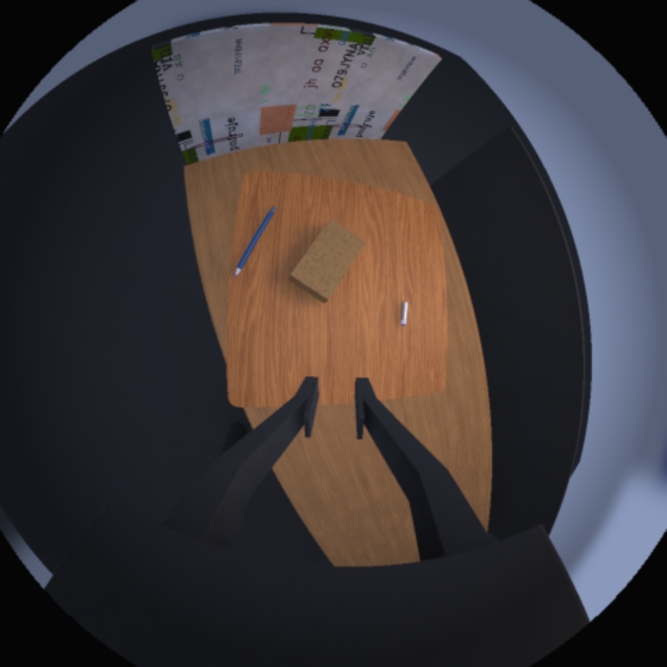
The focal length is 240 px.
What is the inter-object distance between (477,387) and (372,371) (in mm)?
297

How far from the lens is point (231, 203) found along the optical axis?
35.6 cm

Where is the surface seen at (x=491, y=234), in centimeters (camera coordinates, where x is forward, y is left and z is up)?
(63.9, -53.0, 33.4)

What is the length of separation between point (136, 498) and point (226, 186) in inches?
66.05

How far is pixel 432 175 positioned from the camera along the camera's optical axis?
4.608 ft

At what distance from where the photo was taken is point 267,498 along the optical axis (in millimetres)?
1078

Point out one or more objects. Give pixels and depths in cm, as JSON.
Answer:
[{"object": "box", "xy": [326, 261], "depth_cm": 36.6}, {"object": "battery", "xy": [404, 313], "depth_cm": 43.0}, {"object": "pen", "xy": [255, 240], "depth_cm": 35.9}]

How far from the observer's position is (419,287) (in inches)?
17.82

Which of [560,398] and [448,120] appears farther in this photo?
[448,120]

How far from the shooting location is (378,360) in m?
0.43

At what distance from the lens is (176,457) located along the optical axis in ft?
3.13

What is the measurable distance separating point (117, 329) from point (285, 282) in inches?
44.93

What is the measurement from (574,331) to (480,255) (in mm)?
423

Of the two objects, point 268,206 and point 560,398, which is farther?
point 560,398

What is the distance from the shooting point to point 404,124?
1.36m

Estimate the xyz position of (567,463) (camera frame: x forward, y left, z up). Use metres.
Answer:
(0.482, -0.857, -0.478)

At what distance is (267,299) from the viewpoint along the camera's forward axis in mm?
374

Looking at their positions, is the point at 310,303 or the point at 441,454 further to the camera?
the point at 441,454
